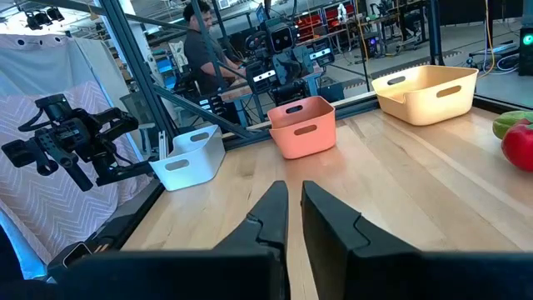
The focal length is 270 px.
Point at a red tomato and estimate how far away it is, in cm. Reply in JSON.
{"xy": [517, 142], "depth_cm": 32.8}
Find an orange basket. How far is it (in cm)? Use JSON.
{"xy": [311, 122], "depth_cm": 54.8}
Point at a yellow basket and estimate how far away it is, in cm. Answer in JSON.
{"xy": [425, 92], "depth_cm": 51.2}
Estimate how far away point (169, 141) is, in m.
0.767
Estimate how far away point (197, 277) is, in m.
0.035
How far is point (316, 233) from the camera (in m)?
0.085
